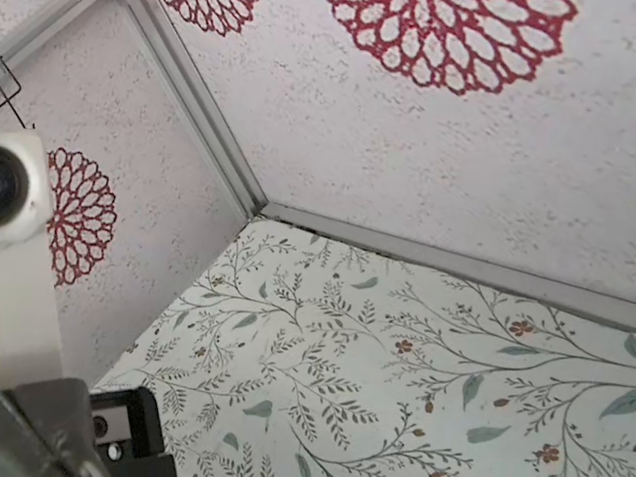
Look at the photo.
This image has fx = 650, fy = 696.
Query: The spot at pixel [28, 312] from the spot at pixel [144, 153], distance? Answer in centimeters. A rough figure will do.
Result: About 69 centimeters apart.
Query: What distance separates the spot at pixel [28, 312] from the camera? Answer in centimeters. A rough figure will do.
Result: The camera is 18 centimeters from the spot at pixel [28, 312].
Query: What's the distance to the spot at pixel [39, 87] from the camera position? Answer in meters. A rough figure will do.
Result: Looks like 0.72 meters.
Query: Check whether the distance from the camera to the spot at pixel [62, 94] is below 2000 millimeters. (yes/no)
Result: Yes.
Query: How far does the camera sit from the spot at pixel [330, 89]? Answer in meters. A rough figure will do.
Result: Roughly 0.70 meters from the viewpoint.
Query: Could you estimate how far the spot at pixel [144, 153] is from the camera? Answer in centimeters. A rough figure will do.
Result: It's roughly 84 centimeters from the lens.
